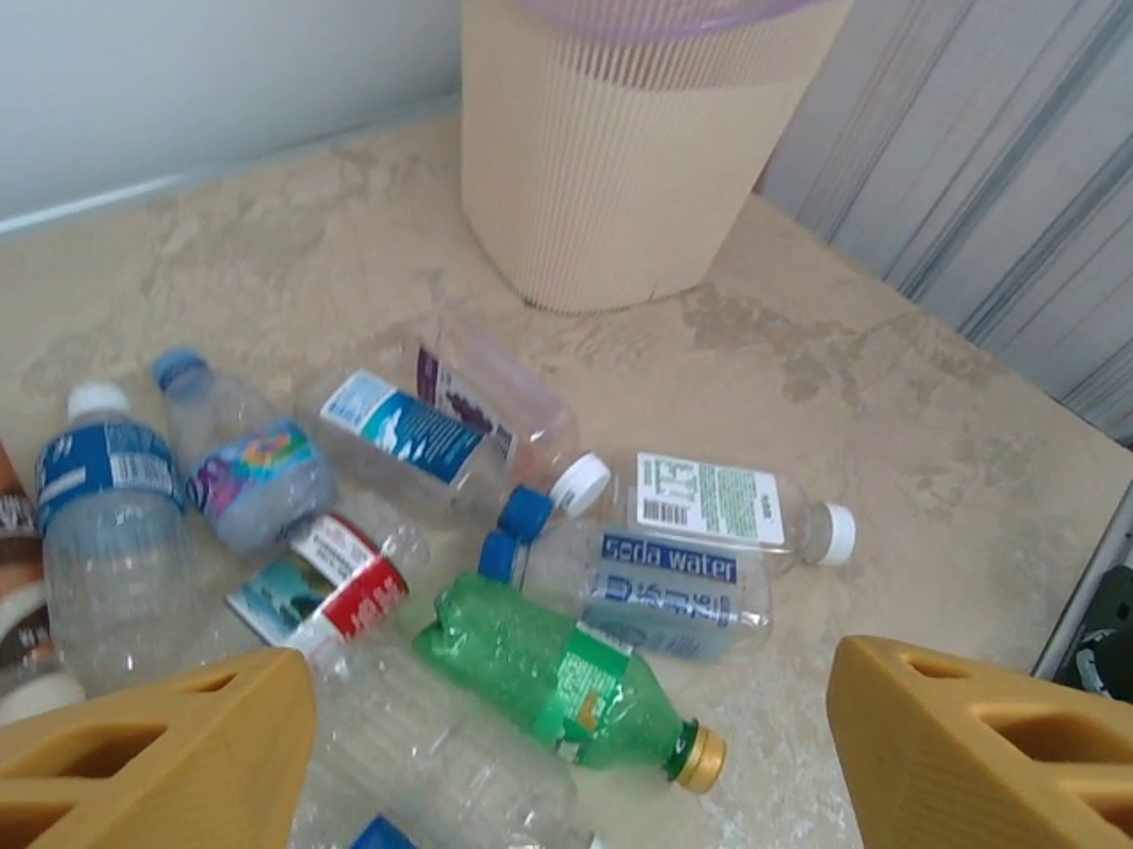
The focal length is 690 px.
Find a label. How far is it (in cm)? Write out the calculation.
Position in the image: (367, 405)
Opposite edges: (337, 391), (467, 460)
Size in the image = sqrt((467 - 337)^2 + (460 - 391)^2) = 147 px
Physical size: about 8.9 cm
Distance = focal length * physical size / size in the image = 690 * 8.9 / 147 = 41.8 cm
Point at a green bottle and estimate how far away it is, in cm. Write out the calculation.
Position in the image: (585, 694)
Opposite edges: (436, 611), (720, 770)
Size in the image = sqrt((720 - 436)^2 + (770 - 611)^2) = 325 px
Physical size: about 15.8 cm
Distance = focal length * physical size / size in the image = 690 * 15.8 / 325 = 33.5 cm
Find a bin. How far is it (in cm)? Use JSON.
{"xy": [624, 124], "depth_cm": 42.4}
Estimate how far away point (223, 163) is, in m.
0.656
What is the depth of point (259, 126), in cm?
69.8
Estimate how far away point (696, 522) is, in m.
0.418
